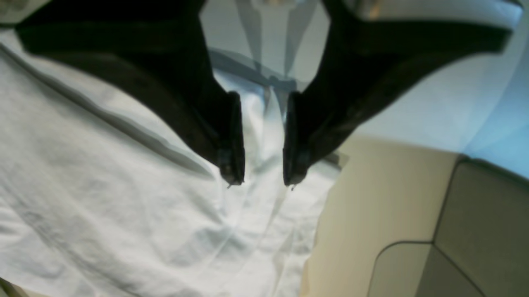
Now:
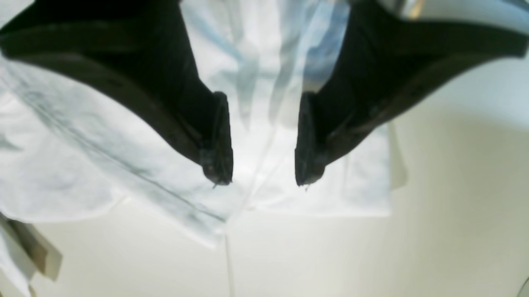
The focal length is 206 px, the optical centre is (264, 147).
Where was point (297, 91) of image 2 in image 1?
hidden
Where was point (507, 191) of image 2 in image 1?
[349, 179]
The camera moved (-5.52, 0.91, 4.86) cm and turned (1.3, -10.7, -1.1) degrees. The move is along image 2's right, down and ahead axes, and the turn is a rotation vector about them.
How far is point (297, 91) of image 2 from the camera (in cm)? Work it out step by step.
In image 1: hidden, so can't triangulate
Depth ≈ 16.6 cm
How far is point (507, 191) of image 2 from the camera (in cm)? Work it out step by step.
In image 1: (349, 179)
Lens distortion: too large to triangulate
Depth ≈ 17.1 cm
